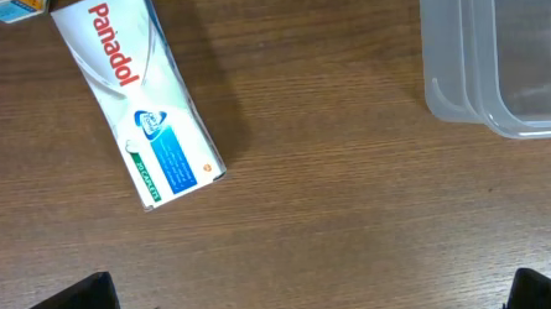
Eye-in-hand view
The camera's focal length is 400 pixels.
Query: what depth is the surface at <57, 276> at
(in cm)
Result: about 27.0cm
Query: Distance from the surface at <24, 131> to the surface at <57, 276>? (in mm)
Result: about 94mm
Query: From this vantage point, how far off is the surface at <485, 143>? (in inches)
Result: about 10.3in
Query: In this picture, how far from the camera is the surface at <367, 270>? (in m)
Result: about 0.267m
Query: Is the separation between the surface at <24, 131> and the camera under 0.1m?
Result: no
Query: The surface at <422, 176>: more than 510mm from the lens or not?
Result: no
